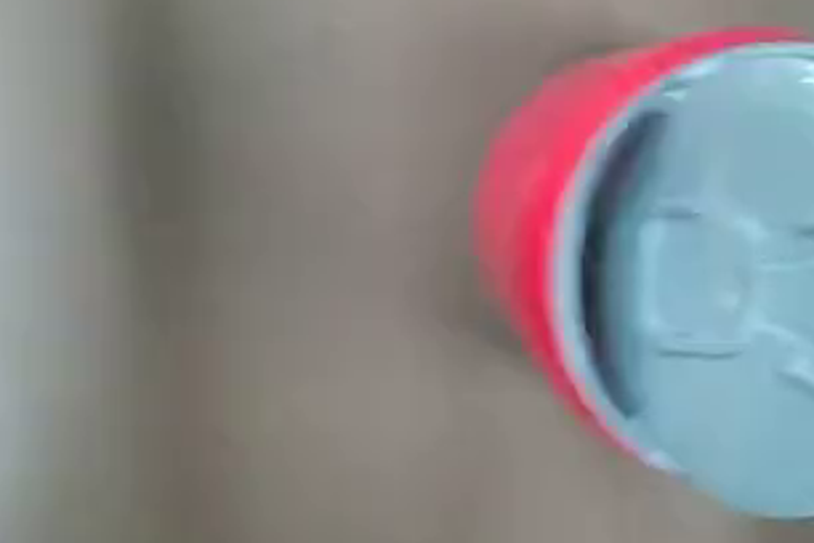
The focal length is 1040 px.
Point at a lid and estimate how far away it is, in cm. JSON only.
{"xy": [796, 267], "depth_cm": 37.5}
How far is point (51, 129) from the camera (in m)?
0.528
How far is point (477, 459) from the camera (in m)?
0.582
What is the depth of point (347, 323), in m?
0.562
